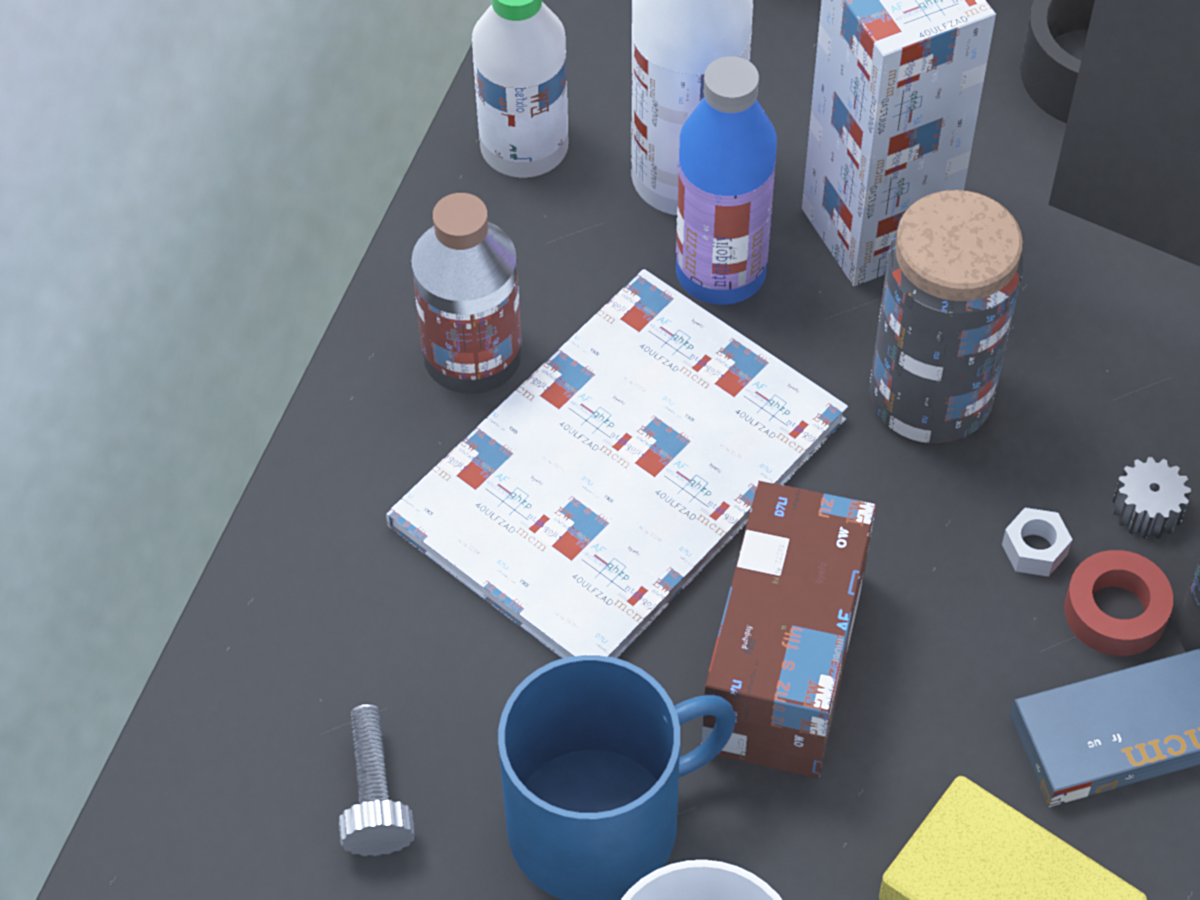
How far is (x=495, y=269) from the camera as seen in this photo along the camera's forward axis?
1.380m

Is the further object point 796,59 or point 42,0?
point 796,59

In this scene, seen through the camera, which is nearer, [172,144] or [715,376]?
[715,376]

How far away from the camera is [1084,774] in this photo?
129.7cm

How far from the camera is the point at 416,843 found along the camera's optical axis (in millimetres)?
1301

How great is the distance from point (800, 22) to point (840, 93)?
0.228 meters

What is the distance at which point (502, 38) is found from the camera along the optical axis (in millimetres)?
1457

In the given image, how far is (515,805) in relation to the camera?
4.022 ft

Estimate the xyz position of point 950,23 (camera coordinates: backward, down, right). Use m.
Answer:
(-1.336, -0.231, 0.190)

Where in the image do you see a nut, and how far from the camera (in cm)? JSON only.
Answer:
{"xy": [1042, 528], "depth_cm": 139.4}

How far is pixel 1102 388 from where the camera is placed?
1456 millimetres

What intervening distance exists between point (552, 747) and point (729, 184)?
334mm

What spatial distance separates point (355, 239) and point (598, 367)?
65.8 cm

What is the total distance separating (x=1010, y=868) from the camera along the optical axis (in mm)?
1254

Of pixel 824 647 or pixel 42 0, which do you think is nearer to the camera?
pixel 824 647

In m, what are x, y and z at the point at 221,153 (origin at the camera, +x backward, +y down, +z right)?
(-1.720, -0.207, -0.264)

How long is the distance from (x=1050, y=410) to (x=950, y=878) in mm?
322

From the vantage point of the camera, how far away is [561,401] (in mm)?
1437
